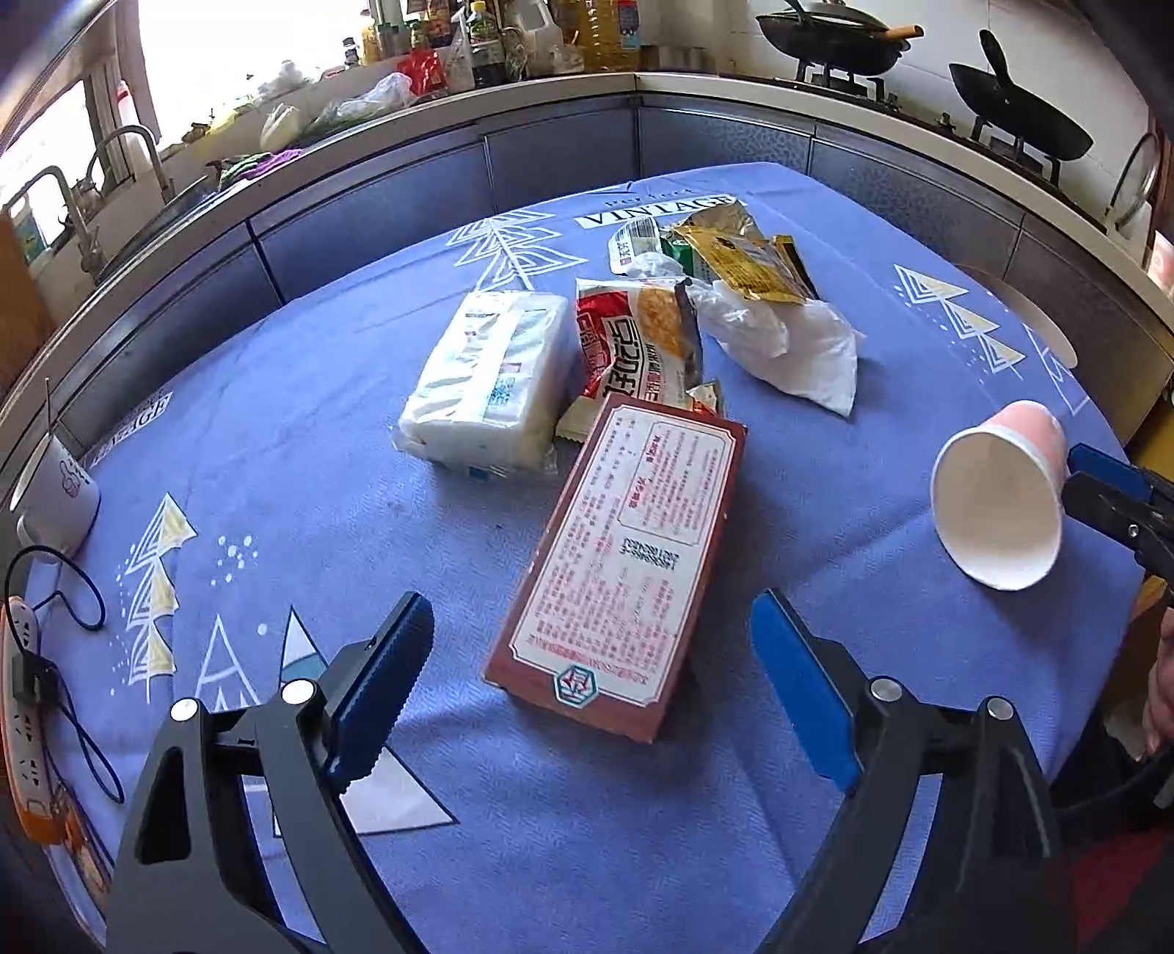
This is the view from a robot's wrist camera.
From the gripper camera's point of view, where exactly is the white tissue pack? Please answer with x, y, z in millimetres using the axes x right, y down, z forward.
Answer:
-45, -43, 188
